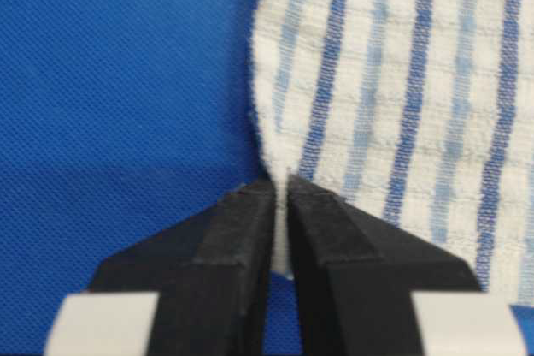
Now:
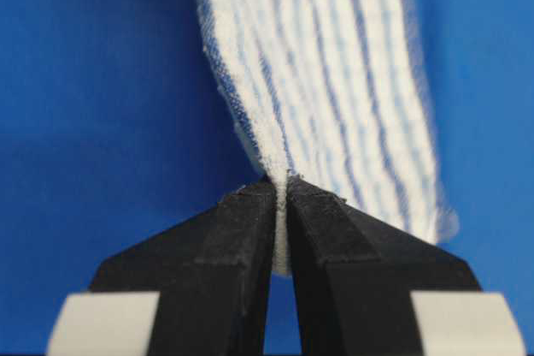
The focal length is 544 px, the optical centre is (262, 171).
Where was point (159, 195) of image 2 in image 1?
[144, 212]
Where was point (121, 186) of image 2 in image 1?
[87, 198]
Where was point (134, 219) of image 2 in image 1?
[107, 248]
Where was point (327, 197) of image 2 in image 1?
on the gripper
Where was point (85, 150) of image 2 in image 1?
[29, 143]
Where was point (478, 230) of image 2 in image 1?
out of view
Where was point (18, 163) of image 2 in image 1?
out of view
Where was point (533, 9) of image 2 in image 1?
out of view
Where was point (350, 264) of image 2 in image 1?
on the gripper
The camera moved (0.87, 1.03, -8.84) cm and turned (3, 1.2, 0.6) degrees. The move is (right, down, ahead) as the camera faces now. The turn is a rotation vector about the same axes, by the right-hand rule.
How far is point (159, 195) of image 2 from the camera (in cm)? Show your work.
Match in image 1: (144, 212)
Lens distortion: small
Without the rotation = (144, 212) rotated by (-3, -1.2, -0.6) degrees = (132, 242)
Disparity in y = 242 - 195 = 47 px
Pixels from centre = 242 - 171 = 71 px
Depth = (focal length * move down - pixels from centre * move ahead) / disparity = (544 * 1.03 - 71 * (-8.84)) / 47 = (560.32 - (-627.64)) / 47 = 1187.96 / 47 = 25.3 cm
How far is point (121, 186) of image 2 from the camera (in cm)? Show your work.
Match in image 1: (87, 198)
Lens distortion: small
Without the rotation = (87, 198) rotated by (-3, -1.2, -0.6) degrees = (74, 229)
Disparity in x = 74 - 121 = -47 px
Pixels from centre = 74 - 262 = -188 px
Depth = (focal length * move right - pixels from centre * move ahead) / disparity = (544 * 0.87 - (-188) * (-8.84)) / (-47) = (473.28 - 1661.92) / (-47) = -1188.64 / (-47) = 25.3 cm
